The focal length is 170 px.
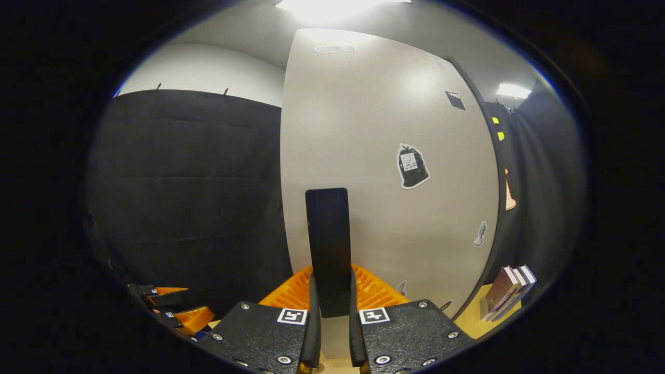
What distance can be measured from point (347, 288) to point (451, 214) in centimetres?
13.1

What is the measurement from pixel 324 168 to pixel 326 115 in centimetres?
7.0

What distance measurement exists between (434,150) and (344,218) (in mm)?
121

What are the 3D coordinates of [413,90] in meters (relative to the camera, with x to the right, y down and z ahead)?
(0.096, -0.136, 0.145)

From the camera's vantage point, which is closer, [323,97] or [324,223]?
[324,223]

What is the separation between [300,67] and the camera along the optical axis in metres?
0.173

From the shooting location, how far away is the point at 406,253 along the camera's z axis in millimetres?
152

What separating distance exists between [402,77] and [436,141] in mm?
102

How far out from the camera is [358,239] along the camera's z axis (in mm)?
161

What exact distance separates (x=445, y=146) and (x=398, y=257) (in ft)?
0.474

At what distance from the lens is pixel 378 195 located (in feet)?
0.510

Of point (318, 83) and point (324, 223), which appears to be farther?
point (318, 83)

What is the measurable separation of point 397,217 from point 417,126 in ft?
0.365

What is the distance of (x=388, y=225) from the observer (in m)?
0.155

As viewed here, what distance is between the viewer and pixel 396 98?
0.151m

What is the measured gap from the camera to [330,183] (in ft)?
0.540

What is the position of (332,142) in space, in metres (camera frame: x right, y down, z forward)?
(0.000, -0.057, 0.164)

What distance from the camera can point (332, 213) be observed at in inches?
4.99

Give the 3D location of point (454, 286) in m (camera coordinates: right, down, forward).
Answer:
(0.153, 0.137, 0.129)

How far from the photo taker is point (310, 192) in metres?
0.126

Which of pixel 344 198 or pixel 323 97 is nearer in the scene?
pixel 344 198
